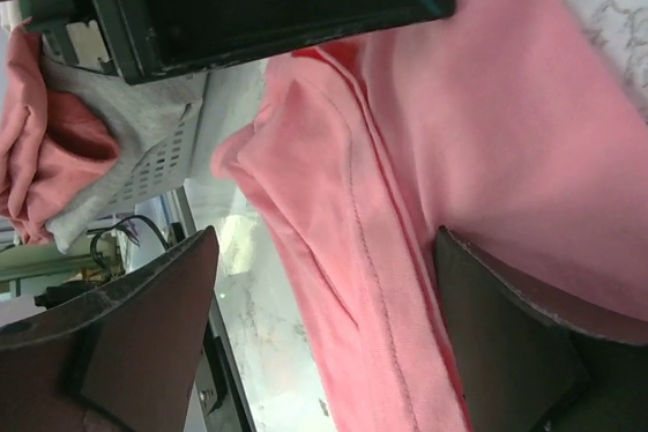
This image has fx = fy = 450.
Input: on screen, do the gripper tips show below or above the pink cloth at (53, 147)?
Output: below
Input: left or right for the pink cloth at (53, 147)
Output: left
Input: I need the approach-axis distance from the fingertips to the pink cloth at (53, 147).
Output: approximately 4.4 in
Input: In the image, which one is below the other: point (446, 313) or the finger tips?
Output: point (446, 313)
